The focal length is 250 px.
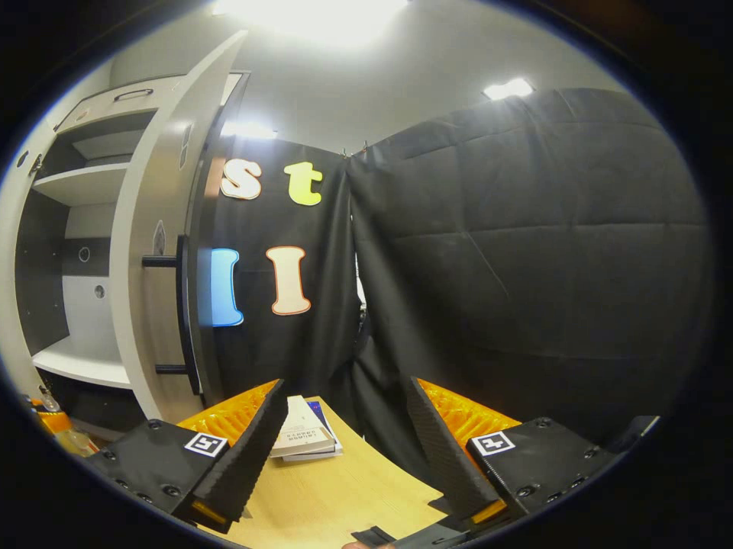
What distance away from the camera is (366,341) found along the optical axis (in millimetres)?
1043

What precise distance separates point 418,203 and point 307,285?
1.879 feet

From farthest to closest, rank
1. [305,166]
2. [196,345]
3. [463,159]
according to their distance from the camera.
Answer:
[305,166], [463,159], [196,345]

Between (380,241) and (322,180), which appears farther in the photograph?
(322,180)

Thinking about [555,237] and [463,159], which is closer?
[555,237]

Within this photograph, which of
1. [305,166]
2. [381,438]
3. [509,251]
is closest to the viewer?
[509,251]

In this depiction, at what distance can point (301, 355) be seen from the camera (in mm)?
936

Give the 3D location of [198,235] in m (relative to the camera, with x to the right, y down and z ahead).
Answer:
(-0.246, -0.068, 0.295)

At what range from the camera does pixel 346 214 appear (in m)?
1.12

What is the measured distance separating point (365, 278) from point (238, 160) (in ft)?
2.65

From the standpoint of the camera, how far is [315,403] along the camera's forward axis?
0.69 m

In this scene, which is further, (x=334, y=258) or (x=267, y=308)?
(x=334, y=258)

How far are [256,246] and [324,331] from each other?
0.49 m

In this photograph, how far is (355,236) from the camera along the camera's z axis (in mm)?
1095

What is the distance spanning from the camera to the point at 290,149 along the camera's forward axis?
1.02 m

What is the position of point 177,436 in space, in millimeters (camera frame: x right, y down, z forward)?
(-69, 69, 50)

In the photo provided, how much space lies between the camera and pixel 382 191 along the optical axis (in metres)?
0.96

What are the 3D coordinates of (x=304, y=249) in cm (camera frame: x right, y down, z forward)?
(-26.2, -12.0, 100.4)

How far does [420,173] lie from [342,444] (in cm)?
106.4

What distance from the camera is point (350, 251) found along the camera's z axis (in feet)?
3.62

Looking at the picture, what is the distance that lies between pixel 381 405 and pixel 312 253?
80.6cm

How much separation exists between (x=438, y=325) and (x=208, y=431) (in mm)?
745

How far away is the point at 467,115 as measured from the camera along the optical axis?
64.7 centimetres
